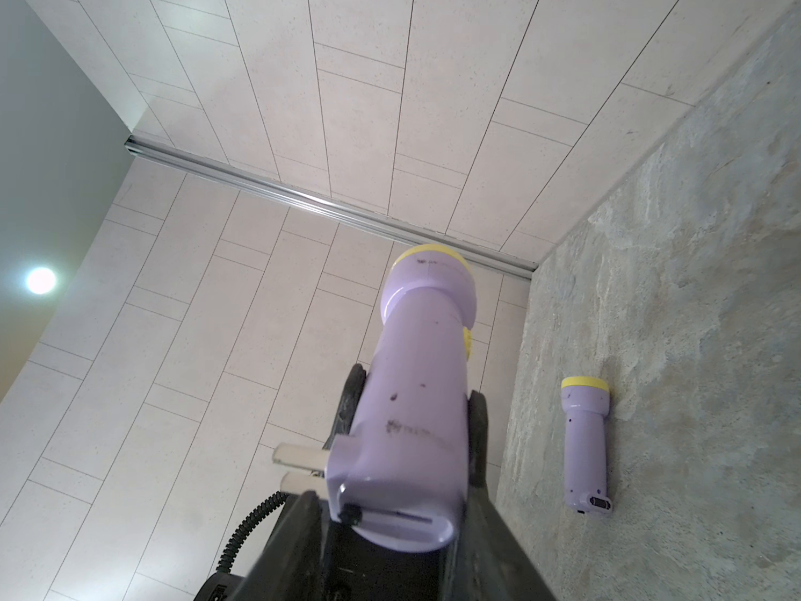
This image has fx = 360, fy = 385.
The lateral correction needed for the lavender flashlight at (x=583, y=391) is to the right.
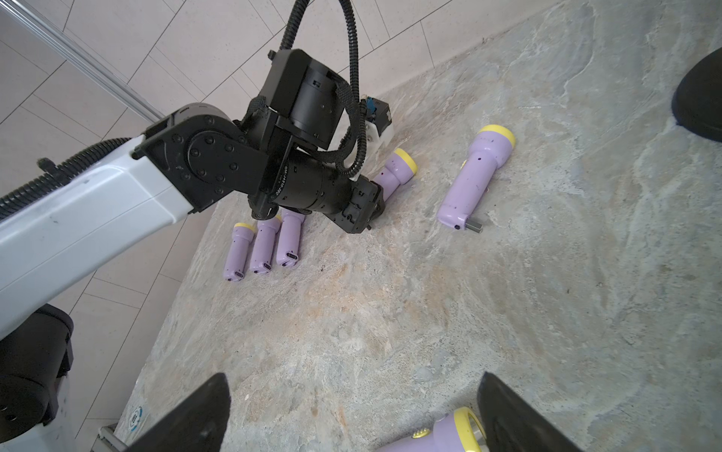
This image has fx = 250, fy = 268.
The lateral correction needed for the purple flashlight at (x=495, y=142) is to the right.
